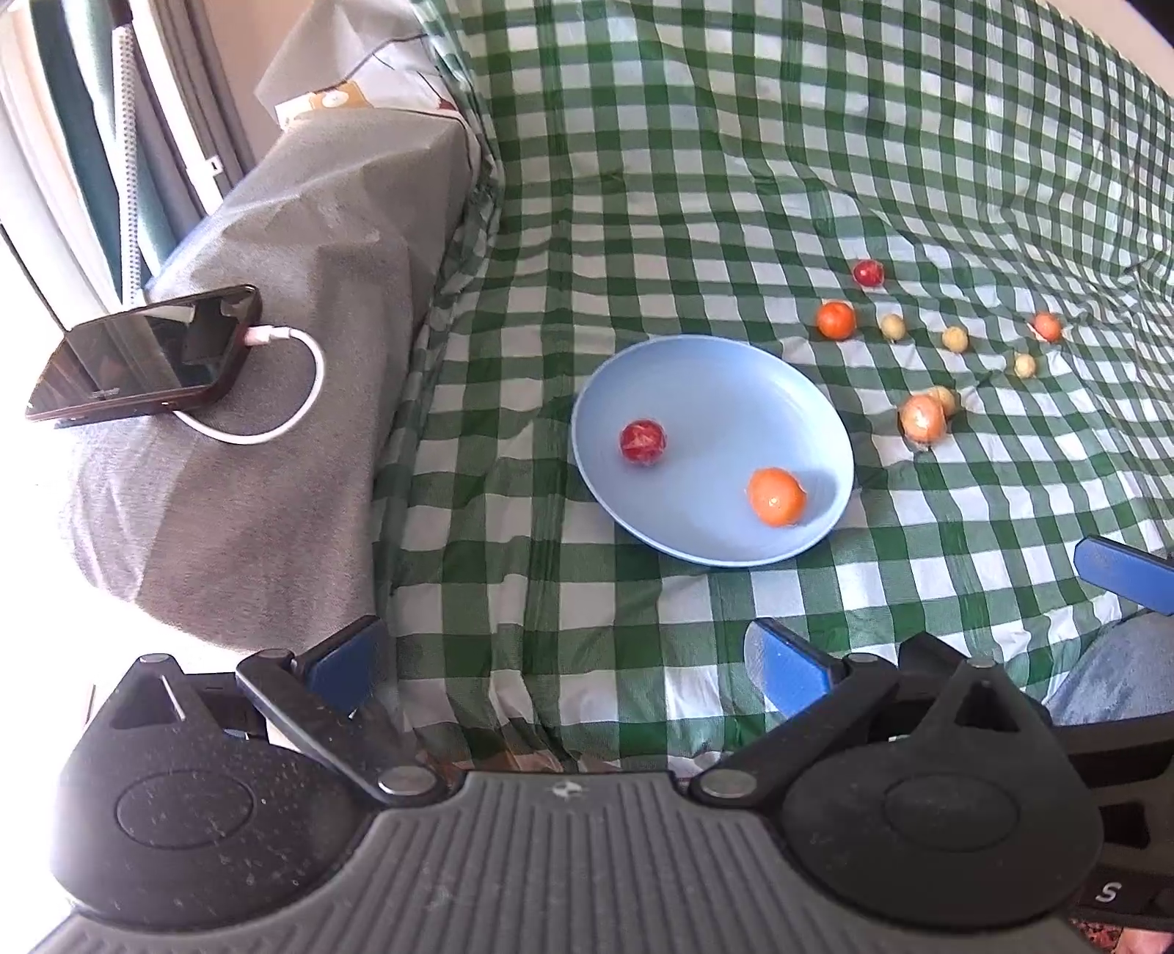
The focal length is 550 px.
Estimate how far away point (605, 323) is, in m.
0.46
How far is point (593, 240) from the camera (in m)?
0.52
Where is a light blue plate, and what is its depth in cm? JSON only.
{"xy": [735, 409], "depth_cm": 39.6}
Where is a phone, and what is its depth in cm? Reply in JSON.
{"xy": [165, 356], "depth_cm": 21.2}
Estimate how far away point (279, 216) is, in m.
0.29
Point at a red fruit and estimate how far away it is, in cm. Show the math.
Position in the image: (642, 442)
Endpoints: (619, 442), (665, 442)
Apparent span = 665 - 619 = 46 px
Real span ≈ 3.1 cm
Distance = focal length × real span / apparent span = 550 × 3.1 / 46 = 37.1 cm
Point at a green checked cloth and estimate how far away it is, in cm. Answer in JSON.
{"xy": [695, 170], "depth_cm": 54.6}
